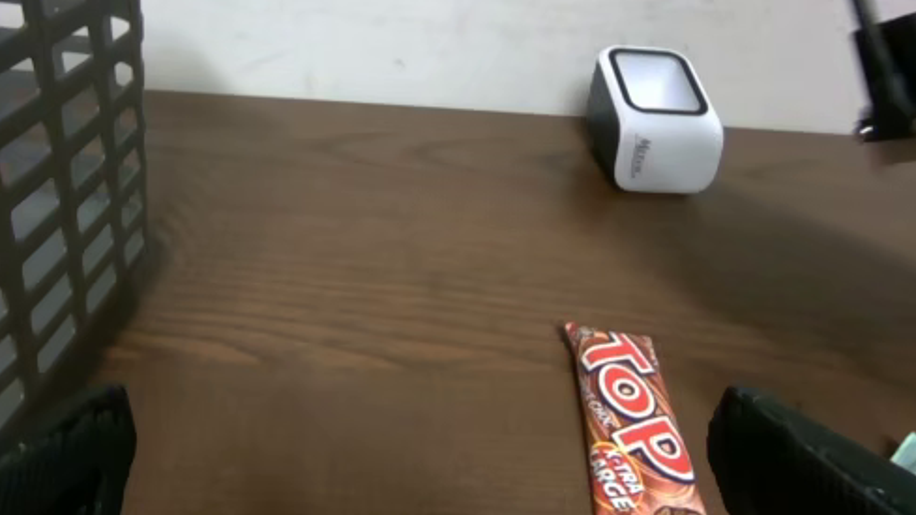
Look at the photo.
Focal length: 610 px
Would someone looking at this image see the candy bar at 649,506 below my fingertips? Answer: Yes.
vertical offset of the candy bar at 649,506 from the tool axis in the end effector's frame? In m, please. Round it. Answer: Down by 0.15 meters.
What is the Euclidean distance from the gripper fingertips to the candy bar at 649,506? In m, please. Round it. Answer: 0.20 meters.
